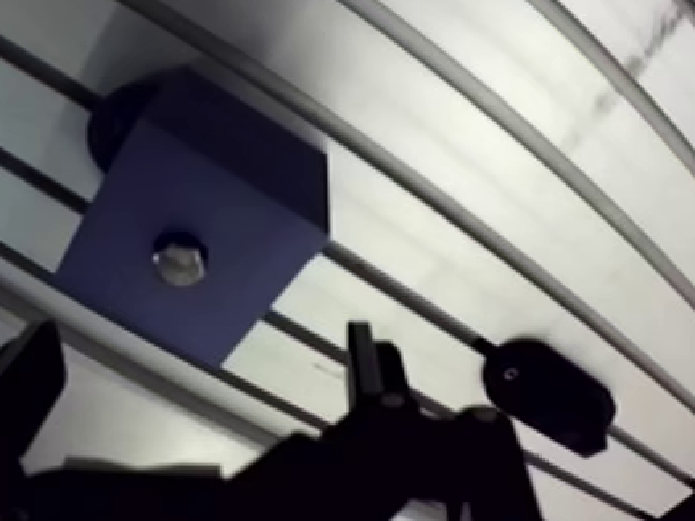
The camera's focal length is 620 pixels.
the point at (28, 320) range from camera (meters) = 0.30
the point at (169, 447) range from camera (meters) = 0.35
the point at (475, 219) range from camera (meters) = 0.30
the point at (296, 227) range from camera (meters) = 0.21
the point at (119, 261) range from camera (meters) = 0.21
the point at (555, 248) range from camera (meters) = 0.30
